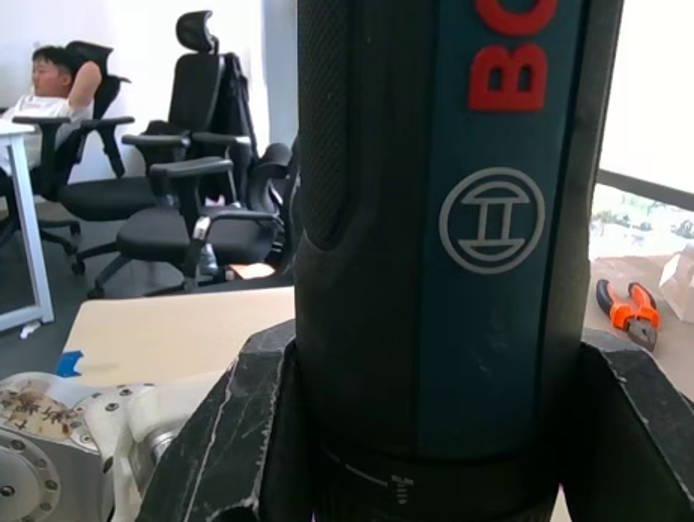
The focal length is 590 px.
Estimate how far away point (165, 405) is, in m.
0.25
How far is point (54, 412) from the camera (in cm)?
26.2
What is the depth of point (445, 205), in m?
0.06
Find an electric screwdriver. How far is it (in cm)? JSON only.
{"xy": [458, 33], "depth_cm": 5.7}
